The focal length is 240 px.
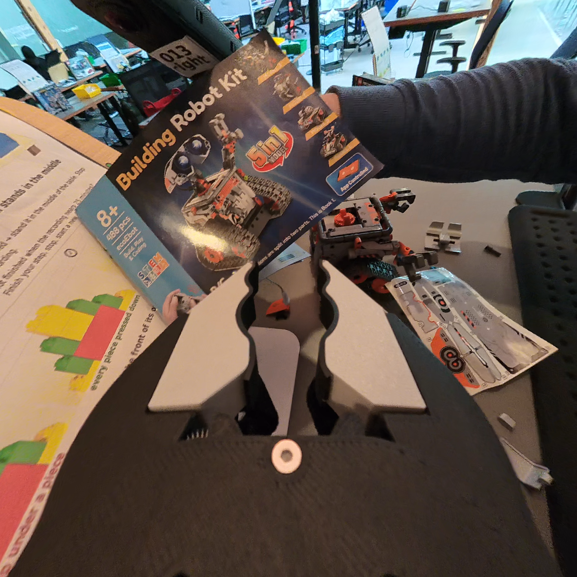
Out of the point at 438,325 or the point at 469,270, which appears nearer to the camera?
the point at 438,325

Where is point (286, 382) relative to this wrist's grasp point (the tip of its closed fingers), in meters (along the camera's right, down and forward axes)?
(-0.003, 0.143, 0.178)

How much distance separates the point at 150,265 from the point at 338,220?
0.253 m

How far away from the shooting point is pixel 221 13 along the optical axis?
4.196m

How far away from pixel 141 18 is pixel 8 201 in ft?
0.451

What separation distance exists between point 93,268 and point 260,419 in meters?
0.246

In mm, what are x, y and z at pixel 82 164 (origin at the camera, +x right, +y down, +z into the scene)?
(-170, -102, 200)

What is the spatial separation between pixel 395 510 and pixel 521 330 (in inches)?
15.40

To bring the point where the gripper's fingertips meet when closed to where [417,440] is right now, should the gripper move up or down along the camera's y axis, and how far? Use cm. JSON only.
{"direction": "down", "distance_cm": 5.0}

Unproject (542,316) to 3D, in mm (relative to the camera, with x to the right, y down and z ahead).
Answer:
(330, 37, 315)

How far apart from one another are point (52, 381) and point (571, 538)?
0.411 meters

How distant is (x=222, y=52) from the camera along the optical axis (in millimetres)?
159

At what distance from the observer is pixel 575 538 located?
0.206 metres

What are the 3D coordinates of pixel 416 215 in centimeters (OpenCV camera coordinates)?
(25.8, -14.7, 48.9)

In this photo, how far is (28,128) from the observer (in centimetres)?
18.5

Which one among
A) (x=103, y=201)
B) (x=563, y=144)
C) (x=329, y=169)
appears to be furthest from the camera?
(x=563, y=144)

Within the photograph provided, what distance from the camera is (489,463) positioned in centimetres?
5.1

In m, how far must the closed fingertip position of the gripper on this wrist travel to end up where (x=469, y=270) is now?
0.385

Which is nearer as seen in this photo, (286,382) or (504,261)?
(286,382)

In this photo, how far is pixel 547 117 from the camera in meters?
0.236

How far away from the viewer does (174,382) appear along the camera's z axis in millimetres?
68

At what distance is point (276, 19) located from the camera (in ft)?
14.440

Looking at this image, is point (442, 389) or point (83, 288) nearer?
point (442, 389)

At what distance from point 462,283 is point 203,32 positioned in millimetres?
410

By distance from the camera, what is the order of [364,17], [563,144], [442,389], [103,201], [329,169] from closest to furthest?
[442,389] < [329,169] < [103,201] < [563,144] < [364,17]

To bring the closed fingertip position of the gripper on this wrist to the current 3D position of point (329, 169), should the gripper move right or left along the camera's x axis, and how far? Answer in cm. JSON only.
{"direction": "right", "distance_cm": 2.5}

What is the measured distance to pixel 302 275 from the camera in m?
0.440
